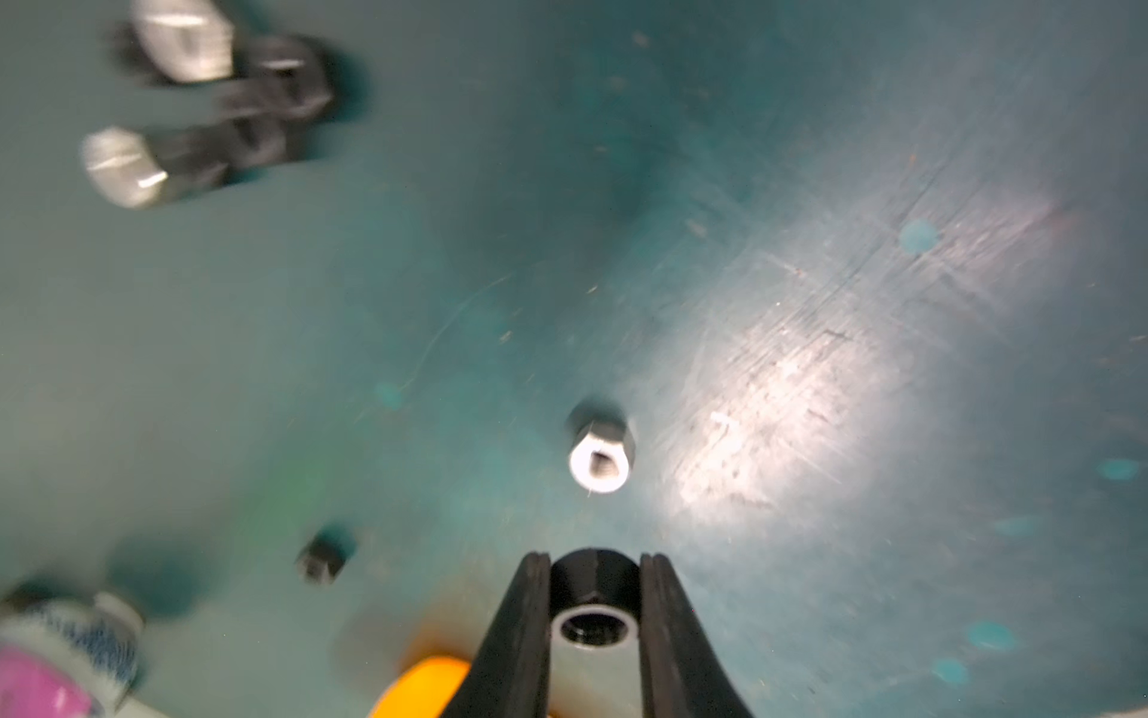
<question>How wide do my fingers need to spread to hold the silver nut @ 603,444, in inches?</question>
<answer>Just about 0.9 inches.</answer>
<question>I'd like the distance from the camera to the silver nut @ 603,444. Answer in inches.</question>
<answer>The depth is 6.1 inches.</answer>
